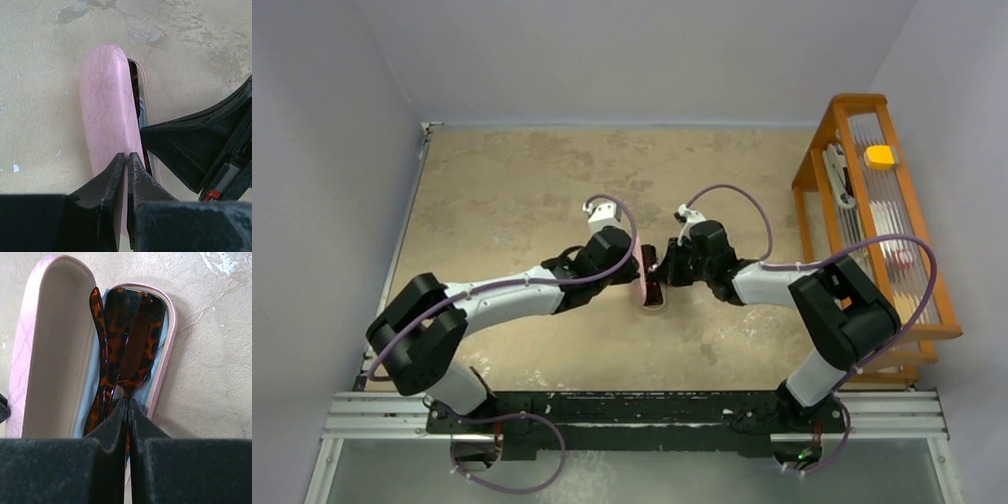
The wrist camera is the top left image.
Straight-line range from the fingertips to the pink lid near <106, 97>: 5 centimeters.
